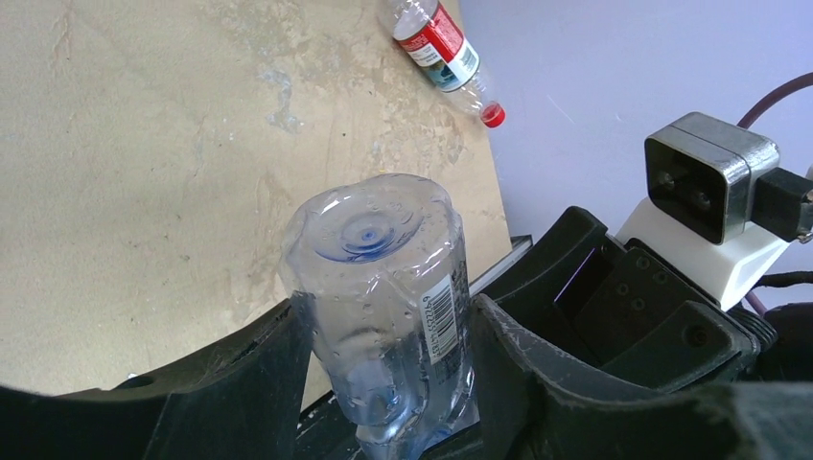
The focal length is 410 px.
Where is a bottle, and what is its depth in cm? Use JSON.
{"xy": [374, 246], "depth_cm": 11.7}
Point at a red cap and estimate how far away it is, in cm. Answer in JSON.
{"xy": [492, 115], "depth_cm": 57.5}
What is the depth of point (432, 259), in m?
0.112
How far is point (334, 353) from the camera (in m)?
0.123
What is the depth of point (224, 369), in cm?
8.0
